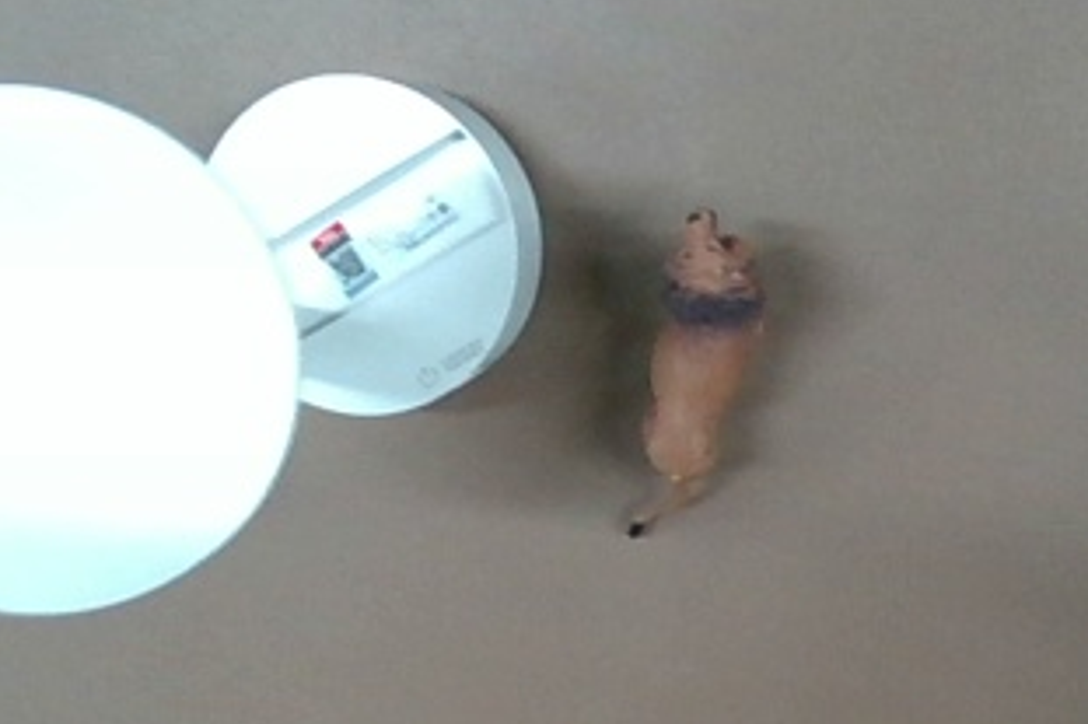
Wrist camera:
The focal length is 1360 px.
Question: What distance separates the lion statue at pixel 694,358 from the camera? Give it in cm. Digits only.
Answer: 44.2

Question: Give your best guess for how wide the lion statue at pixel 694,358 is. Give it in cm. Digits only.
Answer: 3.1

